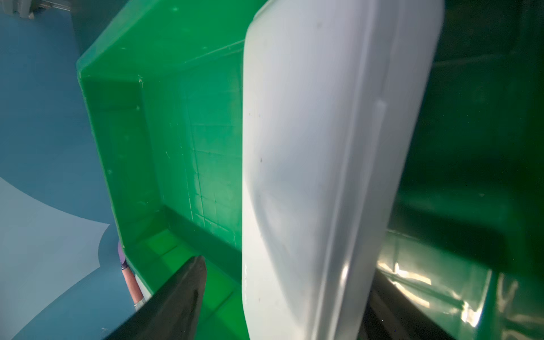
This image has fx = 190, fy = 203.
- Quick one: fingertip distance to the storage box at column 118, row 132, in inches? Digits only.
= 10.3
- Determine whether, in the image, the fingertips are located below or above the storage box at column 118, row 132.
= below
